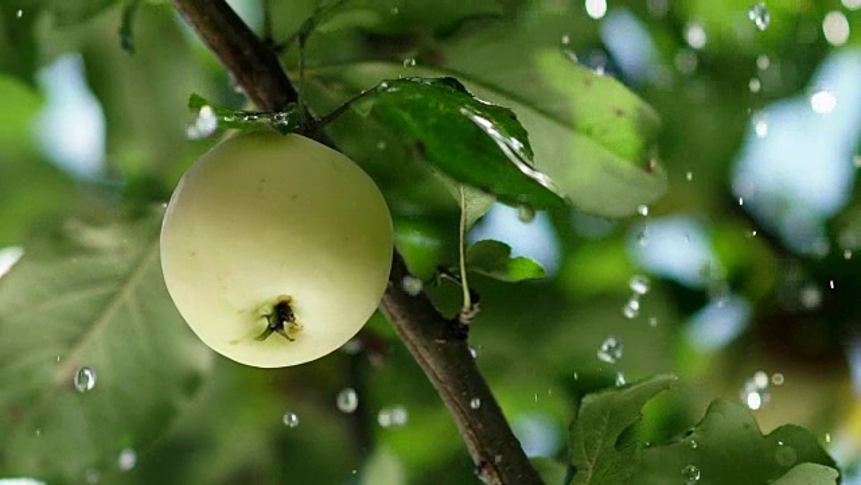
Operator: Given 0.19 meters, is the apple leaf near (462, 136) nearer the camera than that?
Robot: no
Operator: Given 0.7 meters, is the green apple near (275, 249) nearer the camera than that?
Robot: yes
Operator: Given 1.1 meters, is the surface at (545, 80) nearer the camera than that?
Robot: yes
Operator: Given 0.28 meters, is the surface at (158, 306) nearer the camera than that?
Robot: no
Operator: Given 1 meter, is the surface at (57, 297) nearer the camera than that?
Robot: yes
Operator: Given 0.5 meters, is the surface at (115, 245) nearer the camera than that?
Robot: no
